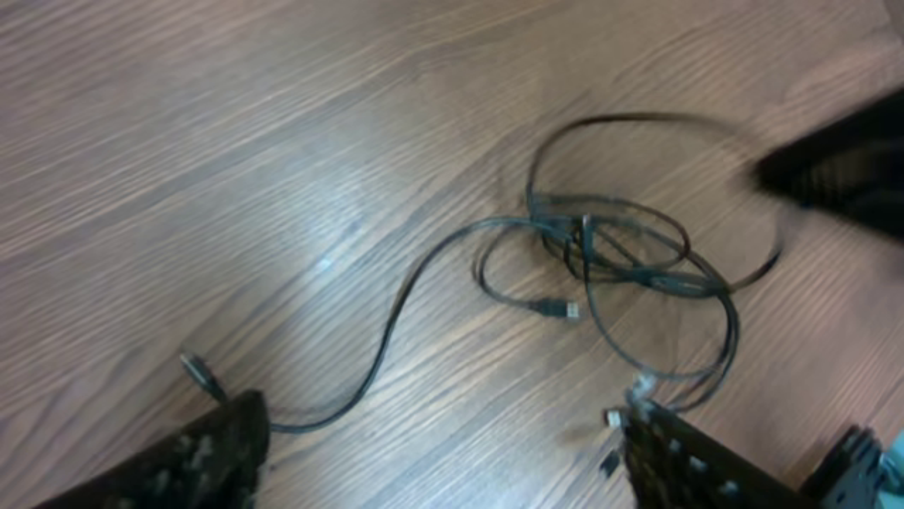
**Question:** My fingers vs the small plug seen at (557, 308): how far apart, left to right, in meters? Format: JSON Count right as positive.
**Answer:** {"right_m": 0.10}

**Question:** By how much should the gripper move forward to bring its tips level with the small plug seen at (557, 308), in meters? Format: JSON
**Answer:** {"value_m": 0.29}

